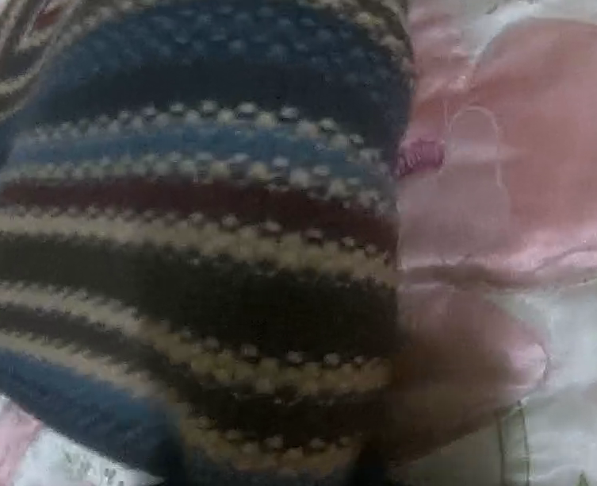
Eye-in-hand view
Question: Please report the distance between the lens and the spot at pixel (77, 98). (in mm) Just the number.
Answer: 112

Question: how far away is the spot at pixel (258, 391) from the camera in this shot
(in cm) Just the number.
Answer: 8.7

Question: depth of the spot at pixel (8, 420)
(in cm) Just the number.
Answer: 21.2

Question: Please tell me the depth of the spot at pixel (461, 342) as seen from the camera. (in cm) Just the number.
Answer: 11.7

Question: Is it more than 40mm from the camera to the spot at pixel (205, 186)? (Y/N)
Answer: Y

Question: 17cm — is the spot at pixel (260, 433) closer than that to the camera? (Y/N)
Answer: Y

